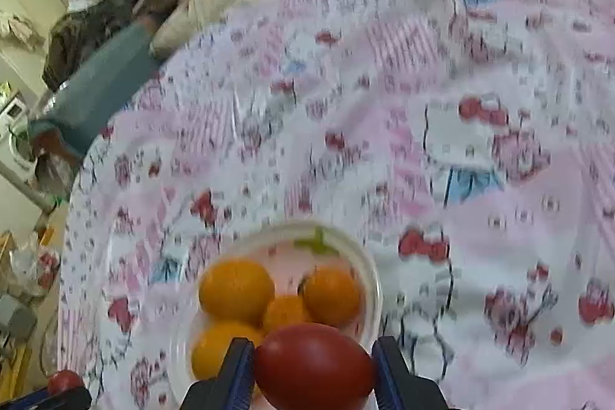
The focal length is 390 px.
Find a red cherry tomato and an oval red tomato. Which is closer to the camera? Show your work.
Red cherry tomato: at (59, 380), depth: about 22.1 cm
Oval red tomato: at (313, 372), depth: about 10.6 cm
Compare the depths: 10.6 < 22.1
Closer: oval red tomato
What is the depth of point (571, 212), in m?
0.232
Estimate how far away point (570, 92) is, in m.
0.259
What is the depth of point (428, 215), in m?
0.301
